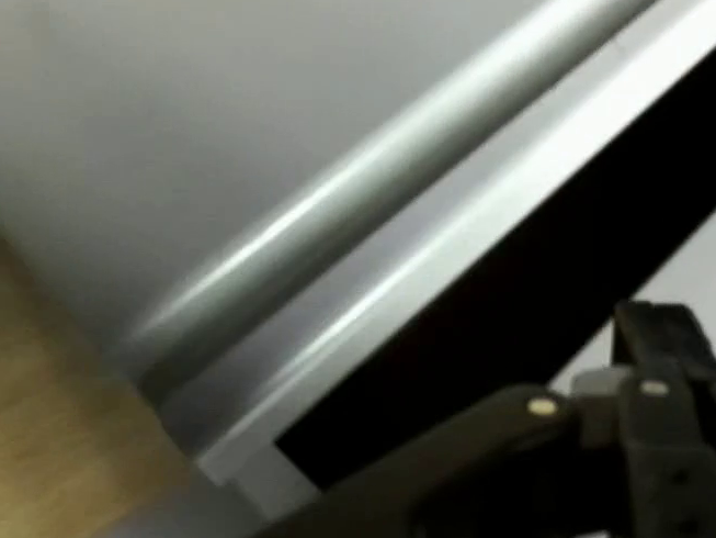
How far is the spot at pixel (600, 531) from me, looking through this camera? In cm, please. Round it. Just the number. 12
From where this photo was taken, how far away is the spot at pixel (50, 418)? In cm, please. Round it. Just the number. 56
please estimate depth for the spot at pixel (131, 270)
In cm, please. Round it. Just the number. 19
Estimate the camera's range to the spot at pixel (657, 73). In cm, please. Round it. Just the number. 19
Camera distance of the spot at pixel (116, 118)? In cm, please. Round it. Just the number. 23
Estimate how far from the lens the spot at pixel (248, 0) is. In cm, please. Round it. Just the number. 26
